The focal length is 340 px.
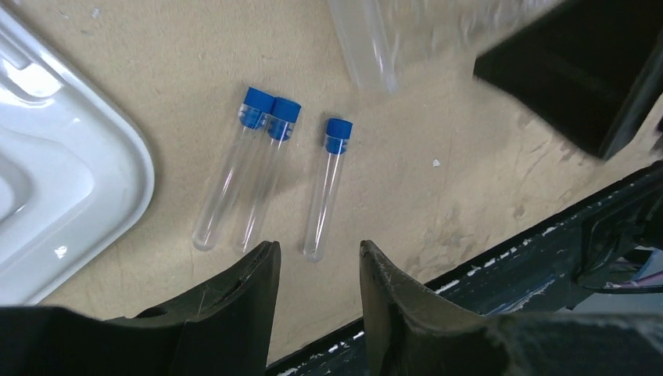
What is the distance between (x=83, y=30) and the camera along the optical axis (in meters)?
0.12

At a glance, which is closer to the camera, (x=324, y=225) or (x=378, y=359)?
(x=378, y=359)

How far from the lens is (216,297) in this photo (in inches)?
3.25

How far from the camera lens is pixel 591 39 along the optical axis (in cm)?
12.0

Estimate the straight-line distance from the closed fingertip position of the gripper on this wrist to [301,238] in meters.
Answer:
0.05

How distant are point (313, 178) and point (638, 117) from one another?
0.14 meters

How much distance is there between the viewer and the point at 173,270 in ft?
0.57

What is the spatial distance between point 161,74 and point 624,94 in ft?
0.57

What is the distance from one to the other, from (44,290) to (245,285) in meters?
0.11

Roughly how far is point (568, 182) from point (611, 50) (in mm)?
207

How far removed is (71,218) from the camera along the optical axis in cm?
13.3

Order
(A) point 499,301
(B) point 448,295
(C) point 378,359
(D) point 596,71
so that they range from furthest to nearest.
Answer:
(A) point 499,301
(B) point 448,295
(D) point 596,71
(C) point 378,359

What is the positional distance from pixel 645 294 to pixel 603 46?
43.0 cm

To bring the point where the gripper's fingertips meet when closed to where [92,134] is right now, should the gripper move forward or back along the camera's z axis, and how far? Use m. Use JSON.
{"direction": "back", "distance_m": 0.024}

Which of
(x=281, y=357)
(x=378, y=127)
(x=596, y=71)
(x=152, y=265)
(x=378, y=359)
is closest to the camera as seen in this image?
(x=378, y=359)

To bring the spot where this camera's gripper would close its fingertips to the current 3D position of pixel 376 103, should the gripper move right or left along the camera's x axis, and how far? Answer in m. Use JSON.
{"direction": "right", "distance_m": 0.030}

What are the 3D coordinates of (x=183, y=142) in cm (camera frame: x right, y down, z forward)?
(-7.0, -2.2, 15.3)

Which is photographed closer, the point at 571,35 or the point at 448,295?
the point at 571,35

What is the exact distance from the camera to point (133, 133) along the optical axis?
0.442 feet

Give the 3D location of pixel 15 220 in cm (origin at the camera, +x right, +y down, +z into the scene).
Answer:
(-12.2, 1.1, 12.6)

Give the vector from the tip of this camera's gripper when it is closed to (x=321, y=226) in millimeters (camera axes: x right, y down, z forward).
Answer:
(-1, -4, 53)

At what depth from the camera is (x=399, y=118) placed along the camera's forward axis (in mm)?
196

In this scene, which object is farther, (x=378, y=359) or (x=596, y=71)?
(x=596, y=71)

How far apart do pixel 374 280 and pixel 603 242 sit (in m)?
0.35

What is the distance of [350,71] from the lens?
0.17 metres

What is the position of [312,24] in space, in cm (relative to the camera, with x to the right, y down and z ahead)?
(-1.1, -7.8, 15.7)

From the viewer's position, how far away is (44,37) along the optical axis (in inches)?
4.75
